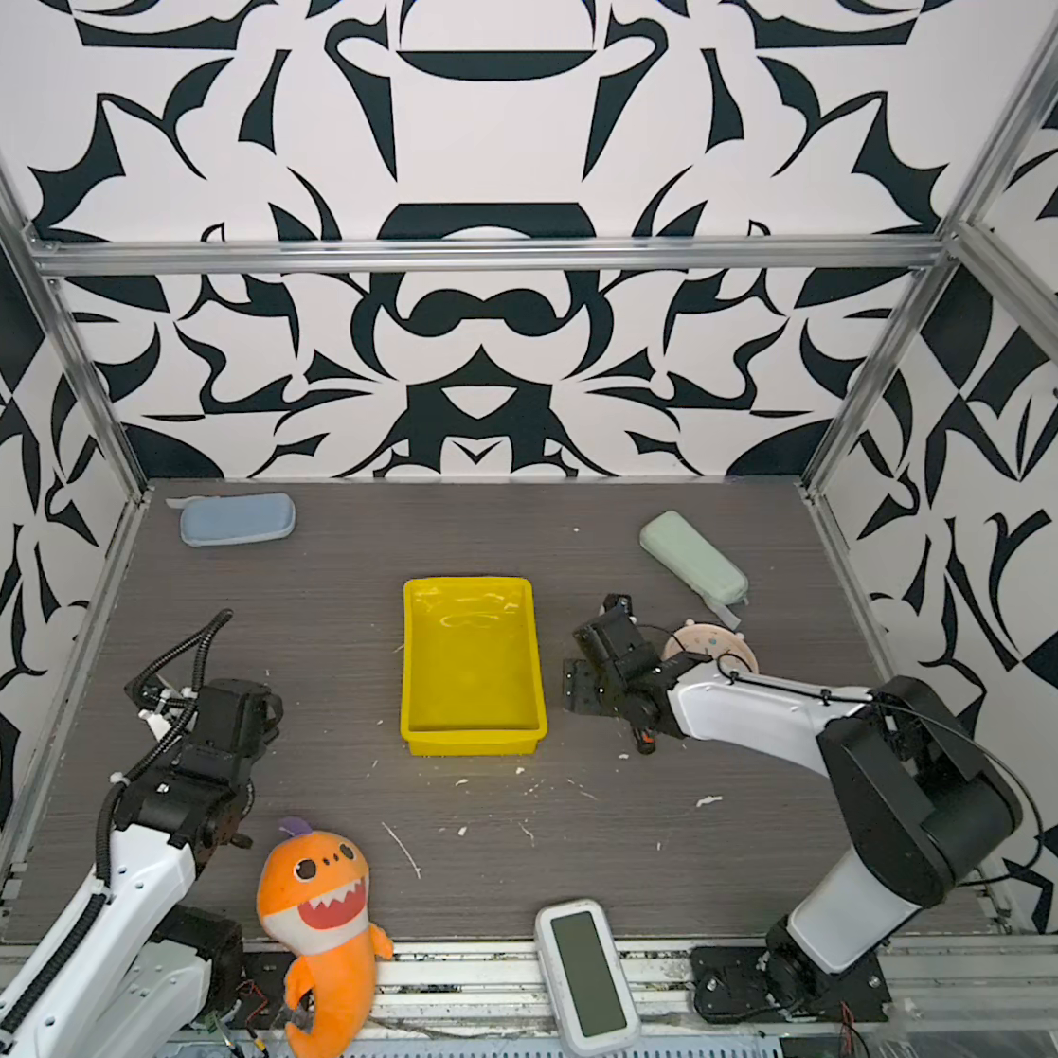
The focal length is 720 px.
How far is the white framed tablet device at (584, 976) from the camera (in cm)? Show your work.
Edge pixels: (545, 988), (624, 965)
Real size ≈ 8.3 cm
Size in pixels = √((624 - 545)² + (988 - 965)²) = 82 px
Depth = focal length × real size / size in pixels = 720 × 8.3 / 82 = 72.9 cm
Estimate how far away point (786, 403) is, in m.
1.17
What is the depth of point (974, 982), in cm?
76.7
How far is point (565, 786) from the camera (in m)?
0.90
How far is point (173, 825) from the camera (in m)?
0.55
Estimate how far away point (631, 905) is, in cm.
81.2
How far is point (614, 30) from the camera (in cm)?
77.5
